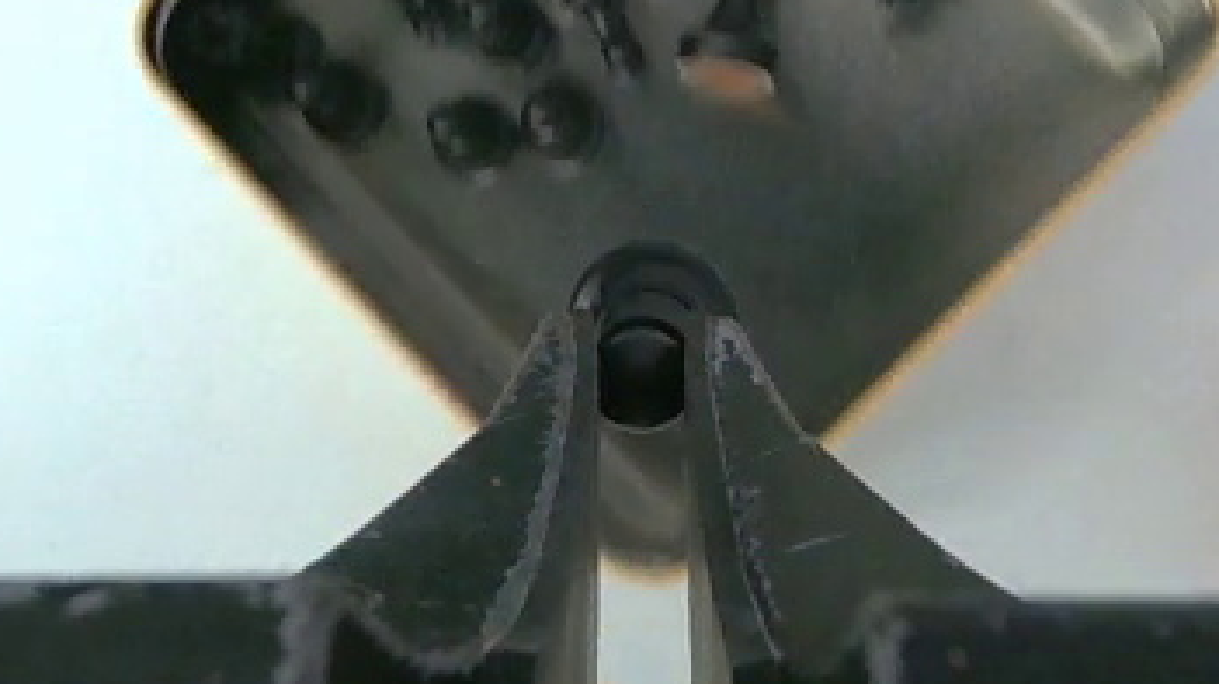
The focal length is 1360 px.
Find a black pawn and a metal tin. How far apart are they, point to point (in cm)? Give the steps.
Black pawn: pixel (470, 130), depth ≈ 34.1 cm
Metal tin: pixel (863, 199), depth ≈ 33.6 cm
Difference across the image ≈ 9.9 cm
Depth difference = 34.1 - 33.6 = 0.5 cm
Total distance = sqrt(difference across the image^2 + depth difference^2) = sqrt(9.9^2 + 0.5^2) = 9.9 cm
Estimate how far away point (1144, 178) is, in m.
0.33
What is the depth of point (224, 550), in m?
0.35
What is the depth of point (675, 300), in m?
0.15
